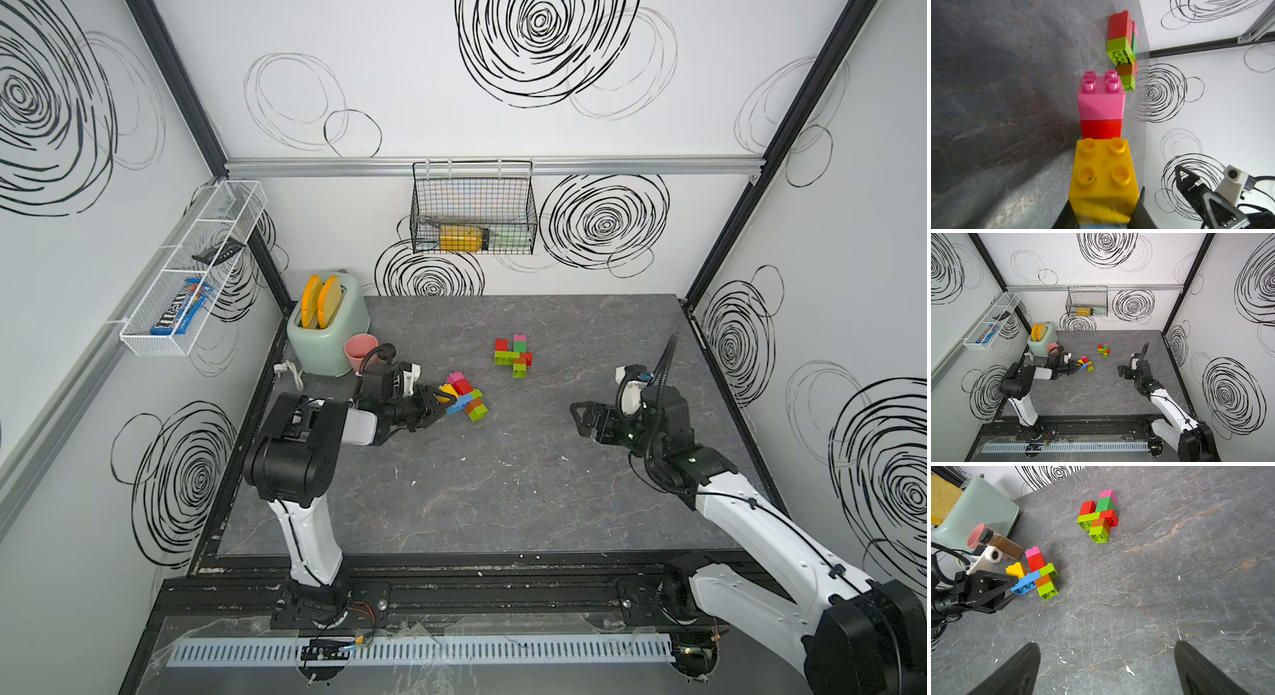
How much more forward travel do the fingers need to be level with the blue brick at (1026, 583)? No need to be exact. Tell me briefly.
20 cm in the pointing direction.
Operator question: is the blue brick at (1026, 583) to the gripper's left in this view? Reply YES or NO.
YES
